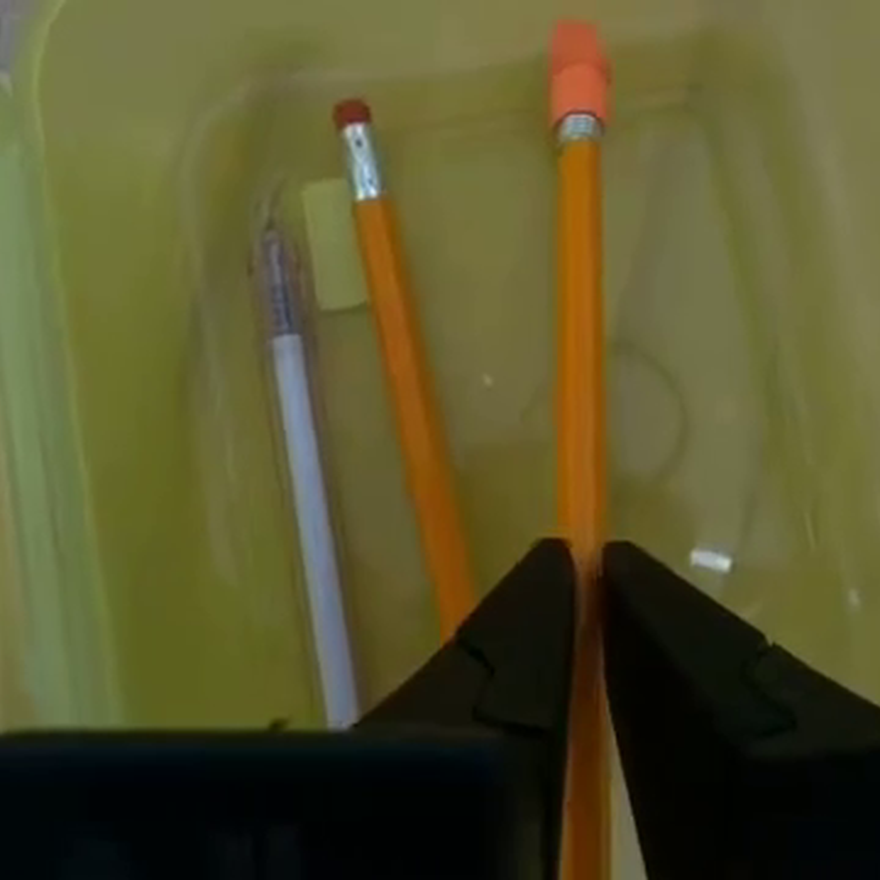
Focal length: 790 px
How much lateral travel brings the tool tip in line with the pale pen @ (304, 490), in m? 0.048 m left.
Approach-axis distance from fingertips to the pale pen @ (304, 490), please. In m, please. 0.028 m.
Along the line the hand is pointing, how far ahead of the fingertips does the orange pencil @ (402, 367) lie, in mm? 38 mm.
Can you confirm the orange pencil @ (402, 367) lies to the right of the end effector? No.
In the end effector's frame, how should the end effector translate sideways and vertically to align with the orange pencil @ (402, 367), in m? 0.031 m left / 0.021 m up.
